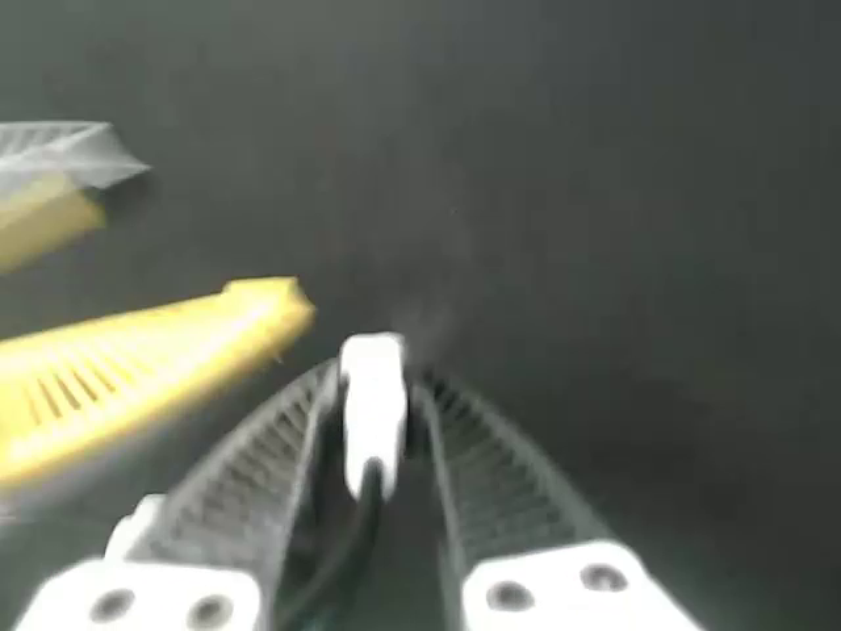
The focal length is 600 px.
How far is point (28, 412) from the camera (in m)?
0.11
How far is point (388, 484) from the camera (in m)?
0.11
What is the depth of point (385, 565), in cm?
20.2
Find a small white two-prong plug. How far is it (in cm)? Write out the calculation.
Position in the image: (371, 401)
Edge pixels: (343, 418), (406, 415)
Size in the image = √((406 - 343)² + (418 - 415)²) = 63 px
Physical size ≈ 1.2 cm
Distance from the camera = focal length × physical size / size in the image = 600 × 1.2 / 63 = 11.4 cm
